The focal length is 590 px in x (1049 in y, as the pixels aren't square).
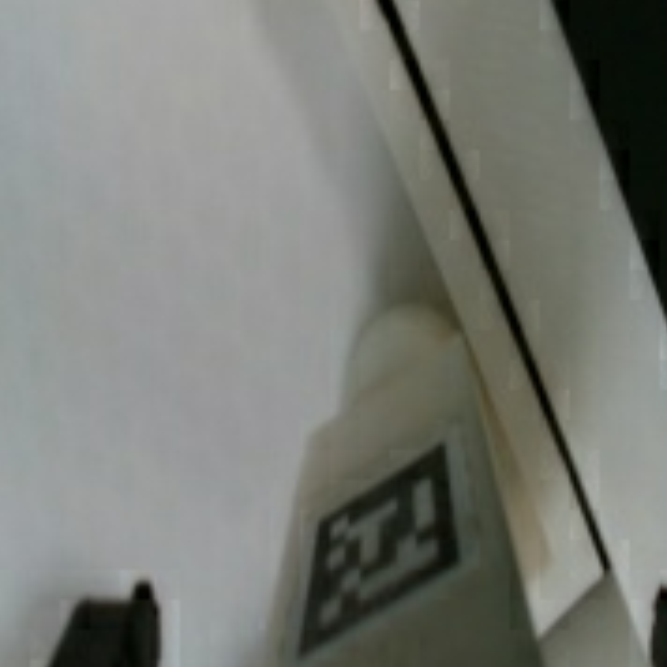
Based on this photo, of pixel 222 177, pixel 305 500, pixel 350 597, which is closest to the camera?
pixel 350 597

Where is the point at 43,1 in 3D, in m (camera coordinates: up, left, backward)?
(0.038, 0.059, -0.125)

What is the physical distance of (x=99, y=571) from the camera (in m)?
0.14

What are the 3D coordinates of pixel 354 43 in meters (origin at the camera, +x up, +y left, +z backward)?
(0.026, -0.003, -0.095)

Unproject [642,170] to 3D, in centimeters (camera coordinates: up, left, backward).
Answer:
(1.9, -6.4, -12.0)

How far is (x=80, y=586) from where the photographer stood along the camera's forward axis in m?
0.15

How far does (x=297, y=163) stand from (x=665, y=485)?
0.257 feet

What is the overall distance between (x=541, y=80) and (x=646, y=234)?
0.04 m

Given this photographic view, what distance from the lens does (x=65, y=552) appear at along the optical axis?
0.14m

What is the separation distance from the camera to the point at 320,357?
0.430 feet

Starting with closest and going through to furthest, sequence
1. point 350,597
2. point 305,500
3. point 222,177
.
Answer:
point 350,597 < point 305,500 < point 222,177

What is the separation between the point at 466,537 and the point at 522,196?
0.04 m

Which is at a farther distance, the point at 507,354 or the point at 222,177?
the point at 222,177

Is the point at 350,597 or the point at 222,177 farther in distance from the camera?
the point at 222,177

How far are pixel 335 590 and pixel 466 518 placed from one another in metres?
0.02

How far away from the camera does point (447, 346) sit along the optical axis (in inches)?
4.09

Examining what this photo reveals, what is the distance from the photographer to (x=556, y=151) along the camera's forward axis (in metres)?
0.10

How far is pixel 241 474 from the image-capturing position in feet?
0.45

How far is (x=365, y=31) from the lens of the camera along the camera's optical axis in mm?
95

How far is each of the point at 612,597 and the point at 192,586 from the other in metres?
0.09

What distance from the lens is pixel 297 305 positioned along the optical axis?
130 millimetres

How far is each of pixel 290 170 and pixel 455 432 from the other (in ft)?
0.19

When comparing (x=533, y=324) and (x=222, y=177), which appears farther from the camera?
(x=222, y=177)
